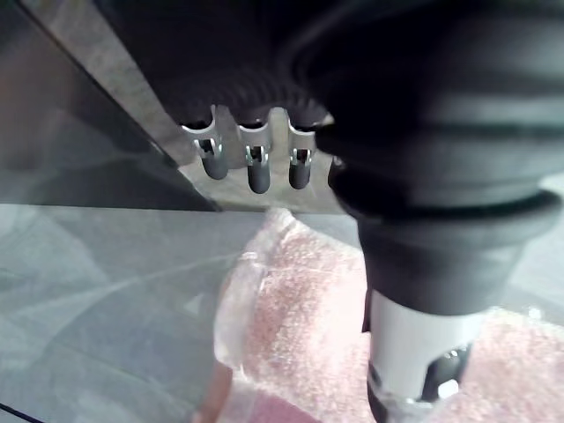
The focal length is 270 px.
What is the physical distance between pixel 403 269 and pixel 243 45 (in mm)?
68

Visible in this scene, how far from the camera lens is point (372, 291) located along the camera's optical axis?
0.082m

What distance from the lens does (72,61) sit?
0.145m

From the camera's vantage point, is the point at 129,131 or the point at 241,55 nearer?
the point at 241,55

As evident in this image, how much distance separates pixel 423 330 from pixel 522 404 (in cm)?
12.0

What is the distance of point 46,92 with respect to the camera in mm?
168

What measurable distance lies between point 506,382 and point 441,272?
0.131 m

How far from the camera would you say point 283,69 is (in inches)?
2.62

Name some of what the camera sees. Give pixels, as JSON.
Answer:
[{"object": "towel", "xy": [300, 339]}]

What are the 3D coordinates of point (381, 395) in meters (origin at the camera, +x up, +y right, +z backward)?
(-0.074, 0.039, -0.113)

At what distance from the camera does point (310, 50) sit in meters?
0.057

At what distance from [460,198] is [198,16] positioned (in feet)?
0.230

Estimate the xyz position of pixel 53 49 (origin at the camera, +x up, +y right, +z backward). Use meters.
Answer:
(0.090, -0.124, -0.139)

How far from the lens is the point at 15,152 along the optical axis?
25.0 cm

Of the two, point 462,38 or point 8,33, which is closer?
point 462,38

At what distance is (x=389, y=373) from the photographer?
0.317 feet

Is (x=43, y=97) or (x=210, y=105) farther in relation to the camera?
(x=43, y=97)

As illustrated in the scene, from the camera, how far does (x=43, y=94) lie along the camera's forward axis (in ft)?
0.562
